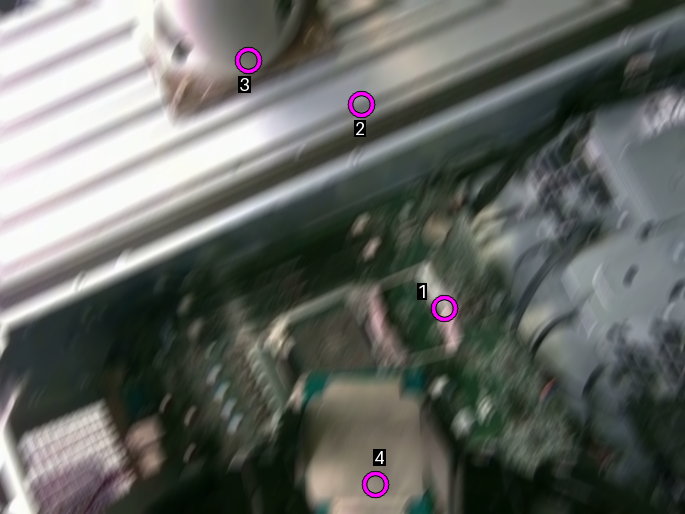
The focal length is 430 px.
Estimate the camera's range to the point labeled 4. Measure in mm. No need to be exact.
151 millimeters
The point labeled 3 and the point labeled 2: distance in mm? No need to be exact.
100 millimeters
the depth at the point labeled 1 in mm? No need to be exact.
331 millimeters
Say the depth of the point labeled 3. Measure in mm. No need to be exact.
350 millimeters
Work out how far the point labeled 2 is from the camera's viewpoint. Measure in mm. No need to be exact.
369 millimeters
